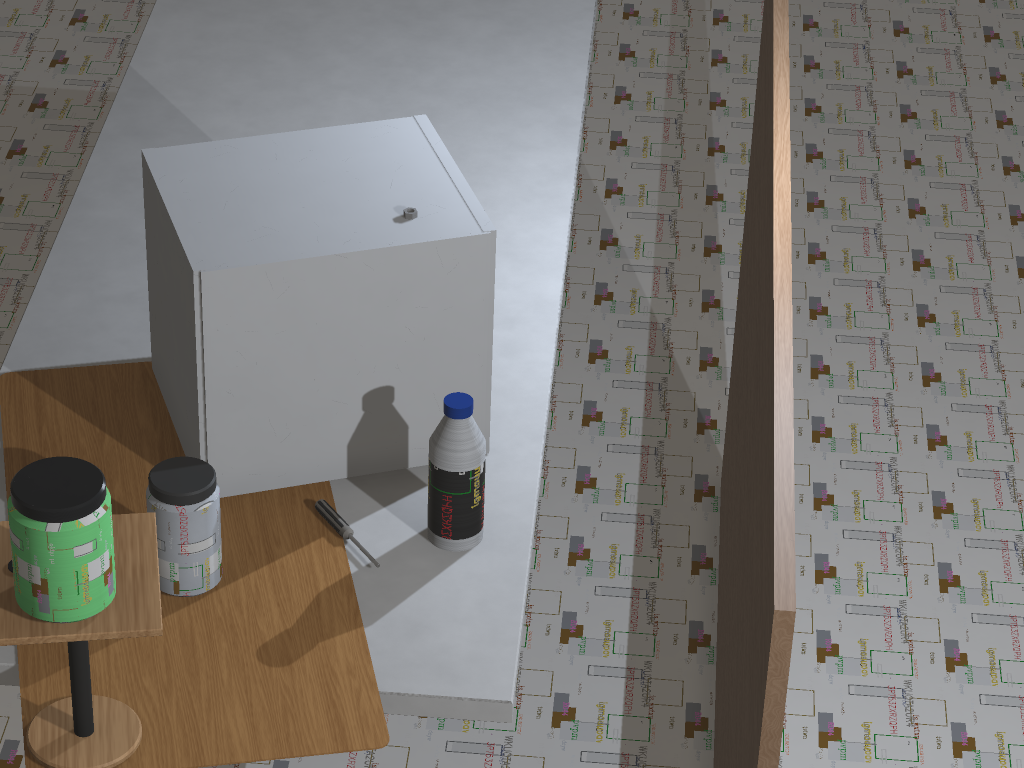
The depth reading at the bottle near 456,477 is 2.80 m.
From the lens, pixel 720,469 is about 4.47 m away.
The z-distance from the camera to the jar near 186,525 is 2.71 m.
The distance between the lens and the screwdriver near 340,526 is 2.86 m.
